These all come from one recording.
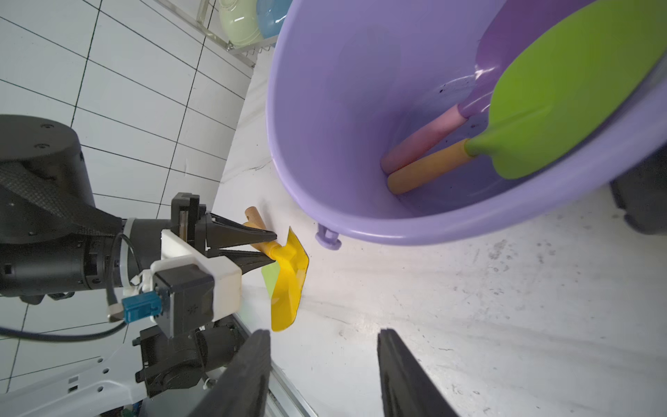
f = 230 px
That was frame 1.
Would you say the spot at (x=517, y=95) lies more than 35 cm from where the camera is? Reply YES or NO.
NO
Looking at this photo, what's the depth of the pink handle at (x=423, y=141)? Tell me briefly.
I'd say 23.8 cm.
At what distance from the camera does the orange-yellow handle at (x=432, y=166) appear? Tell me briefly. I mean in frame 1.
21.9 cm, roughly.
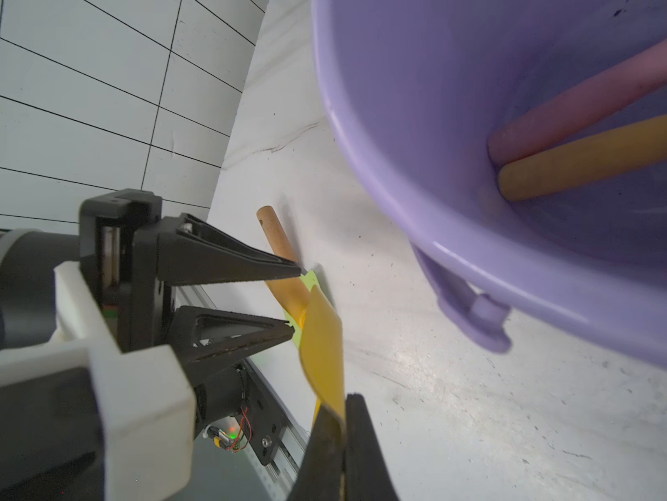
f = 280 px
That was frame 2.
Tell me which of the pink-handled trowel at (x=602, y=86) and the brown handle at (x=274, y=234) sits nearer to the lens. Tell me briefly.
The closer one is the pink-handled trowel.
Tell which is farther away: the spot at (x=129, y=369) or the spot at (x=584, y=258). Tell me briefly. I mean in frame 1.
The farther one is the spot at (x=129, y=369).
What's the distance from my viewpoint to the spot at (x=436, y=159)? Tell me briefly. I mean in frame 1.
I'd say 21.5 cm.
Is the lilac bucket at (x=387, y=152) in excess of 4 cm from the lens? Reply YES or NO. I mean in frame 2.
YES
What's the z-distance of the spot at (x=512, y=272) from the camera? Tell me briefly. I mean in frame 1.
The camera is 21.2 cm from the spot at (x=512, y=272).
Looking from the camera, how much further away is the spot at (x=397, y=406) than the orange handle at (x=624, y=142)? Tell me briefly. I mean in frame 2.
By about 12.5 cm.
